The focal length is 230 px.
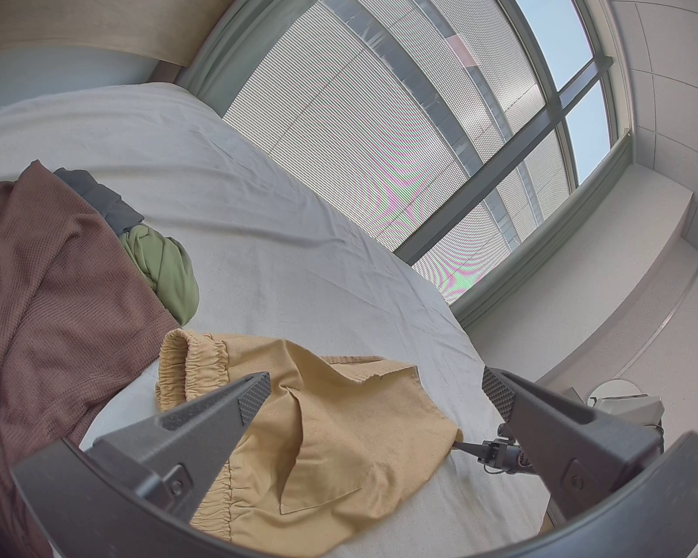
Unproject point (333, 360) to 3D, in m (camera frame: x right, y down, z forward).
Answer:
(-0.027, 0.132, 0.365)

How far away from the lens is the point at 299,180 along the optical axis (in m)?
1.004

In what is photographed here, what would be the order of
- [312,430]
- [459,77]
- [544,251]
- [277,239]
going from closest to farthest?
[312,430]
[277,239]
[459,77]
[544,251]

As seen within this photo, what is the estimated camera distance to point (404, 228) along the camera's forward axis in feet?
4.795

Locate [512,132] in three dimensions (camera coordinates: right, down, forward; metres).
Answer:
(1.106, -0.993, 1.142)

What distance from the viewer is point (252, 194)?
0.557m

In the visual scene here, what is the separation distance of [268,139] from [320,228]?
0.589 m

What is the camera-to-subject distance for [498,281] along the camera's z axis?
5.418 ft

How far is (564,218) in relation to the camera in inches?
54.26

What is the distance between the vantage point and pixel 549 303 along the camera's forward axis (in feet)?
5.096

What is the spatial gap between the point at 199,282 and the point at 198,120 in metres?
0.670

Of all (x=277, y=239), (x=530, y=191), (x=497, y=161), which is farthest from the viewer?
(x=530, y=191)

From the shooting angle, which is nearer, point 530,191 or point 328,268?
point 328,268

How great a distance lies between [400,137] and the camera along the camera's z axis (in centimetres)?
106.6

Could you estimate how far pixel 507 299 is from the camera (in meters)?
1.837

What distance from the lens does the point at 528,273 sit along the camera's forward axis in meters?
1.680

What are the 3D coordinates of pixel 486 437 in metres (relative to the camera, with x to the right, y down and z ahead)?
(0.377, 0.465, 0.511)

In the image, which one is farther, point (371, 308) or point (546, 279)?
point (546, 279)

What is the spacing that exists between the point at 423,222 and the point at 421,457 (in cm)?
139.9

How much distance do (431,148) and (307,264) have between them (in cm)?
109.5

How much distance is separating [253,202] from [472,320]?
199.2cm

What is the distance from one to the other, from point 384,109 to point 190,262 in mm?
1144

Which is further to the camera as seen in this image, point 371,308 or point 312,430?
point 371,308
